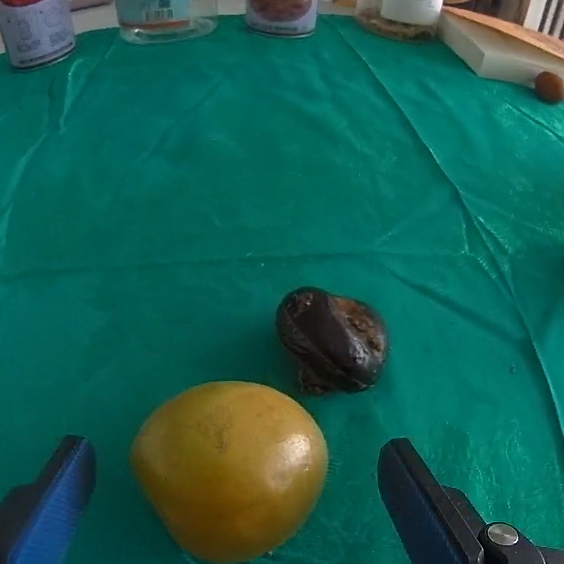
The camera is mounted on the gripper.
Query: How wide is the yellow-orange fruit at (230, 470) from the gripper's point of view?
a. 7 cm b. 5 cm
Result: b. 5 cm
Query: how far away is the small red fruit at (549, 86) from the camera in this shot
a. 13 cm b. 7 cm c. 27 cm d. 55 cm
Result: c. 27 cm
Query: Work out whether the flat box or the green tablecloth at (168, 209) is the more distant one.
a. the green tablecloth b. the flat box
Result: b. the flat box
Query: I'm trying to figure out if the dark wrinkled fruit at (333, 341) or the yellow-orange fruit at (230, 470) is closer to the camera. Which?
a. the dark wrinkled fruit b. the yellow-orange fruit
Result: b. the yellow-orange fruit
